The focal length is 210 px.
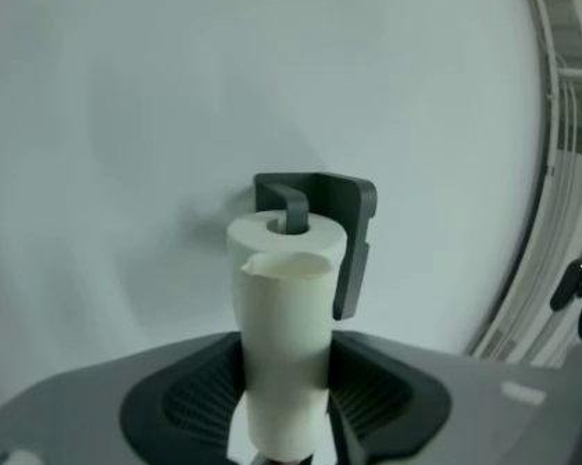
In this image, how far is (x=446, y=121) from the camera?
274mm

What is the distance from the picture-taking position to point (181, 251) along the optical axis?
22.8cm

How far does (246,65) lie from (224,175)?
0.125 meters

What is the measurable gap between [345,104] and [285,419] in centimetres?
30.0

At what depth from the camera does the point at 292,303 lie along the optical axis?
0.074 m

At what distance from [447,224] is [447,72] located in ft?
0.862

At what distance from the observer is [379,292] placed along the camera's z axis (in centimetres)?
34.2

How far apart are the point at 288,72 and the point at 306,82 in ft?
0.078

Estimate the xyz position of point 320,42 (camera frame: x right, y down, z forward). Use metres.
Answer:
(0.038, -0.227, 0.198)

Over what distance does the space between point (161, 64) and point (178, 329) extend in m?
0.331

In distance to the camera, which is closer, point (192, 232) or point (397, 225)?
point (192, 232)

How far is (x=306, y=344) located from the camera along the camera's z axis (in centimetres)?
7.8

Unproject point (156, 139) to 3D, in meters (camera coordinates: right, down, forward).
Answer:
(-0.139, -0.097, 0.182)

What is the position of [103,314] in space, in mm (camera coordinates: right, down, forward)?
(-253, 114, 214)

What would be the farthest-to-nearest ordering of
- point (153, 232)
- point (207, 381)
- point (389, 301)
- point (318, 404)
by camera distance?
point (389, 301) > point (153, 232) > point (318, 404) > point (207, 381)

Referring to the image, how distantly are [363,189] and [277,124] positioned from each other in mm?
121

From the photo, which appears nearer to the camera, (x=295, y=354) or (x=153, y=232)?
(x=295, y=354)

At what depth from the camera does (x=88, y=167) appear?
0.524ft

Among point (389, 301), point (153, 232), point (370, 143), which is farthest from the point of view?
point (389, 301)

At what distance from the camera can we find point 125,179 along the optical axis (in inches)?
7.16

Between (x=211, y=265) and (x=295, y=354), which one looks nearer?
(x=295, y=354)

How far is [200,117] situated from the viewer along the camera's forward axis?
0.627 ft

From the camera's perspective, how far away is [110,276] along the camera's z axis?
0.676 feet
